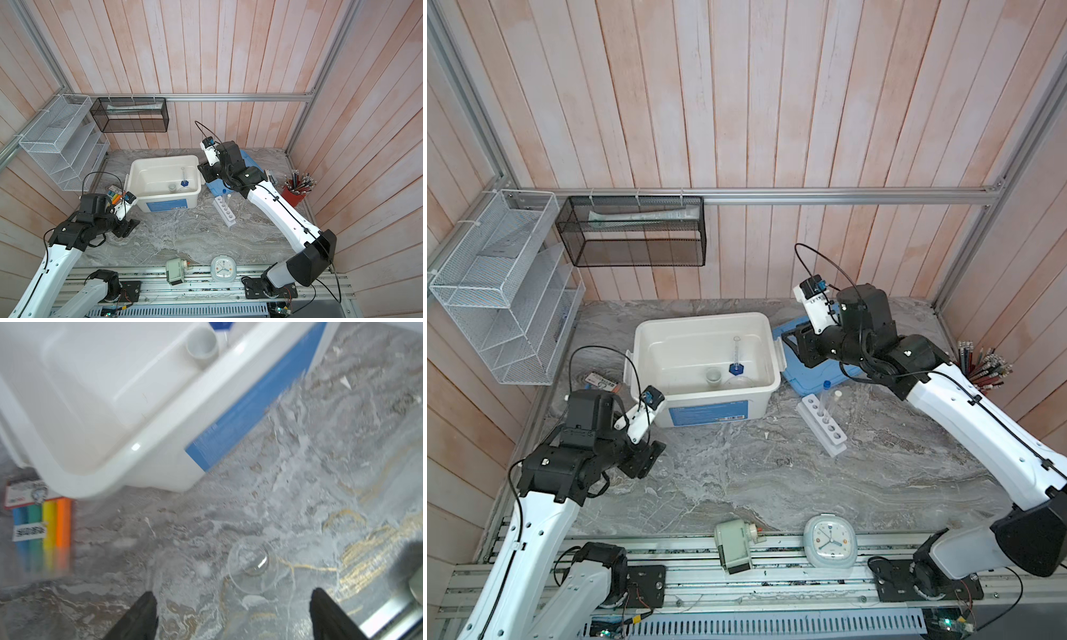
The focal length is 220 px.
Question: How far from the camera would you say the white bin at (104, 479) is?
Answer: About 5.1 inches.

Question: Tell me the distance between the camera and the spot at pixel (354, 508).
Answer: About 9.9 inches.

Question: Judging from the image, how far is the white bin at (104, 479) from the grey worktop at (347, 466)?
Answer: About 10.7 inches.

